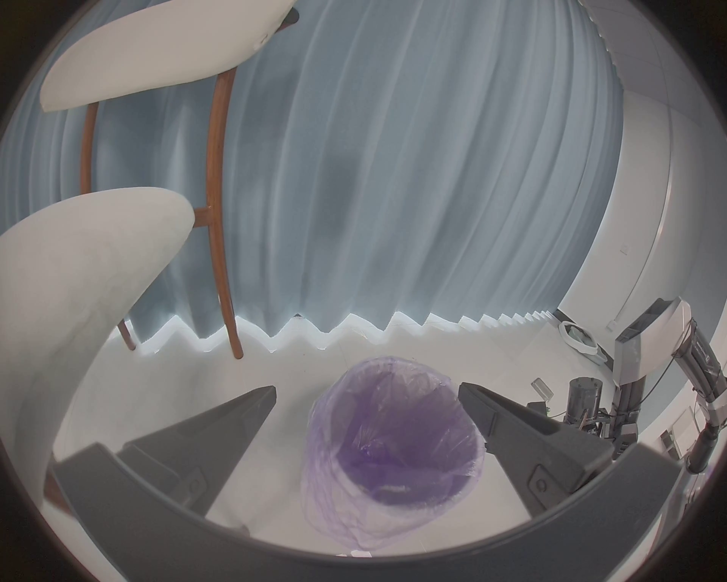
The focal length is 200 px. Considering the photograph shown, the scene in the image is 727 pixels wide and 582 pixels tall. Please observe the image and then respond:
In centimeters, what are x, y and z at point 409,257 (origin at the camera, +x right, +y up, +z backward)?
(13.8, 10.2, -56.4)

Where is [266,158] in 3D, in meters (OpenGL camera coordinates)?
(-0.195, 0.271, -0.327)

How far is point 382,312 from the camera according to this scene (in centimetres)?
68.2

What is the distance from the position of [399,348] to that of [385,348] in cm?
5.8

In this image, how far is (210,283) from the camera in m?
0.412

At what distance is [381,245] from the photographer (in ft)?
1.924

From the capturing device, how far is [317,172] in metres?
0.410

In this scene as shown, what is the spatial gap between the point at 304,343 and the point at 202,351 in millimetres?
311

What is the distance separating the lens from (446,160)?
0.420 m

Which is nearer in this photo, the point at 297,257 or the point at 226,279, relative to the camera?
the point at 226,279

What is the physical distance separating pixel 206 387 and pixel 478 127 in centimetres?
106.8

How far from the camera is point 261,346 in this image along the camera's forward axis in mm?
537

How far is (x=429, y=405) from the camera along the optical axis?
0.971ft

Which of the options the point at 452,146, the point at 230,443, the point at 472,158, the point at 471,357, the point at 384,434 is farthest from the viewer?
the point at 471,357

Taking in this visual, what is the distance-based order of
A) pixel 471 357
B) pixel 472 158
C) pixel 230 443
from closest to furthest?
pixel 230 443, pixel 472 158, pixel 471 357

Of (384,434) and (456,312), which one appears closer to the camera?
(384,434)

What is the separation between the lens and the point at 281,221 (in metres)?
0.391

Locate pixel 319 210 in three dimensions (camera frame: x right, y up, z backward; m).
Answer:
(-0.109, 0.205, -0.468)

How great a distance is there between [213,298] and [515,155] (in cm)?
103.9

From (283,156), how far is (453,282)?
2.449ft

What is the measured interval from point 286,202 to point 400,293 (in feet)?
1.403

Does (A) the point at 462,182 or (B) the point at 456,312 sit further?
(B) the point at 456,312

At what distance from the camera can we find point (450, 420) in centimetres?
26.0
